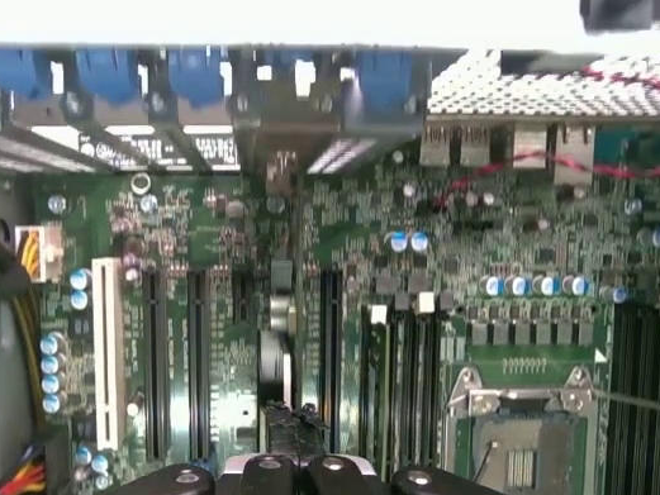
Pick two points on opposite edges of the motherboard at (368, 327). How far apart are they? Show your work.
Actual size ~ 27.4 cm
Edges: (42, 330), (614, 325)
Apparent size = sqrt((614 - 42)**2 + (330 - 325)**2) = 572 px
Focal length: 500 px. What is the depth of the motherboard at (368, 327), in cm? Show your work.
Depth = focal length * actual size / apparent size = 500 * 27.4 / 572 = 24.0 cm
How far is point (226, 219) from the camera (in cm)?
23.1
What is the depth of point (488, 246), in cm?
23.5
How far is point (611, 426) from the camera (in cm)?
24.4
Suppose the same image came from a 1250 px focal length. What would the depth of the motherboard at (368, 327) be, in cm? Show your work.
Depth = focal length * actual size / apparent size = 1250 * 27.4 / 572 = 59.9 cm
